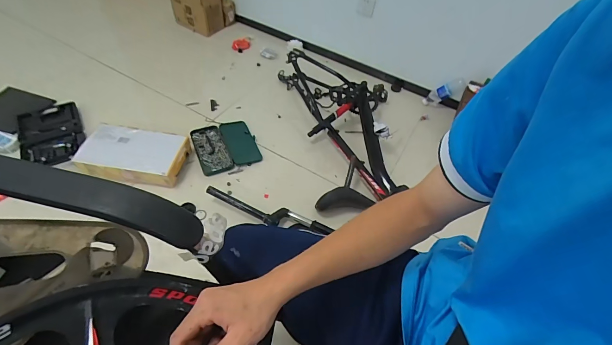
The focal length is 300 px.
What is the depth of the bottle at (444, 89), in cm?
148.9
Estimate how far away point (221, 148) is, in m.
1.26
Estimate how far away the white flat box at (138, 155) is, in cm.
113.0
